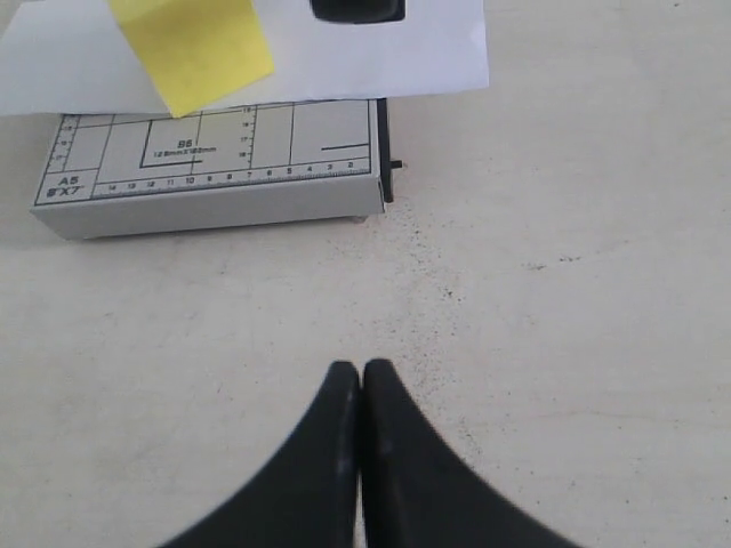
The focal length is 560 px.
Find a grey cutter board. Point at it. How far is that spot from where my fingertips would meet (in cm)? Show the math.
Where the fingertips would meet: at (360, 399), depth ≈ 12.0 cm
Grey cutter board: at (126, 174), depth ≈ 29.1 cm
Ahead = object depth − fingertip depth = 29.1 − 12.0 = 17.1 cm
Right of the fingertips ≈ -12.1 cm
Down from the fingertips ≈ -7.1 cm
Straight-line distance = √(ahead² + right² + down²) = √(17.1² + (-12.1)² + (-7.1)²) = 22.1 cm
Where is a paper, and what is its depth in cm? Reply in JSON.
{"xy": [201, 50], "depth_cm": 28.2}
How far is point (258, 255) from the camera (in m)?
0.297
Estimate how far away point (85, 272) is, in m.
0.309
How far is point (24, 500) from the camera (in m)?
0.250
